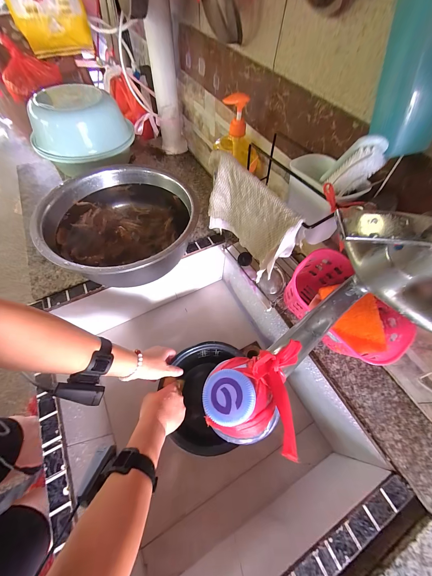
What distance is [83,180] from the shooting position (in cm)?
52.8

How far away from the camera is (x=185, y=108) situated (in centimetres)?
73.0

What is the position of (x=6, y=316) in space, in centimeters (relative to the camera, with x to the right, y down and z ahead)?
(-24.3, 3.2, 24.7)

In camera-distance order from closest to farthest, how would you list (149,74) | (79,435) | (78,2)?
1. (79,435)
2. (78,2)
3. (149,74)

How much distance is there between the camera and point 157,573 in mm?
422

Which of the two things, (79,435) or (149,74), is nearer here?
(79,435)

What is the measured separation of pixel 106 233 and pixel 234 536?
701mm

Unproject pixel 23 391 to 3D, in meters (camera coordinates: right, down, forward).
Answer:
(-0.938, 0.505, 1.040)

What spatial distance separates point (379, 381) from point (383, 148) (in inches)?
15.85

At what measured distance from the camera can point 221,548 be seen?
425 mm

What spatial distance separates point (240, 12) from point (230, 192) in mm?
365

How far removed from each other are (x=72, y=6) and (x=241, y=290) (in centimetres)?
100.4

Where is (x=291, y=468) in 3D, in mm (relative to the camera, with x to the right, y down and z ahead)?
(179, 430, 509)

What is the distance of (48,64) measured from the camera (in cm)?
75.1

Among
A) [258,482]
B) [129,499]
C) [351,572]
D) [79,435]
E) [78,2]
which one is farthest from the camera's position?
[78,2]

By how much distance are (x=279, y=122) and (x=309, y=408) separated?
664 millimetres

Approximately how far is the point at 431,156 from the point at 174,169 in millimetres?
727

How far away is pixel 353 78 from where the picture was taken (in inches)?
11.57

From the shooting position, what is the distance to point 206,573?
391 mm

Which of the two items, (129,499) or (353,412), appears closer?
(129,499)

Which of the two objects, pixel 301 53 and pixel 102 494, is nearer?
pixel 102 494

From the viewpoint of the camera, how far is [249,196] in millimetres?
321

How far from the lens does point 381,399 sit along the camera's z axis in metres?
0.398
